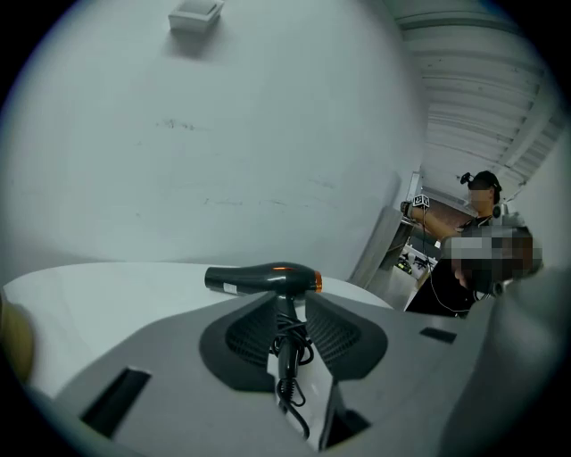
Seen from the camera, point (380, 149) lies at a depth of 54 centimetres.
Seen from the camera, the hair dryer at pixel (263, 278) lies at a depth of 24 centimetres.
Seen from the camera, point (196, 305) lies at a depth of 20 centimetres.
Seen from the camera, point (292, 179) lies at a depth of 37 centimetres.
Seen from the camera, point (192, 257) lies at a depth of 30 centimetres.
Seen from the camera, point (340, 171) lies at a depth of 46 centimetres.
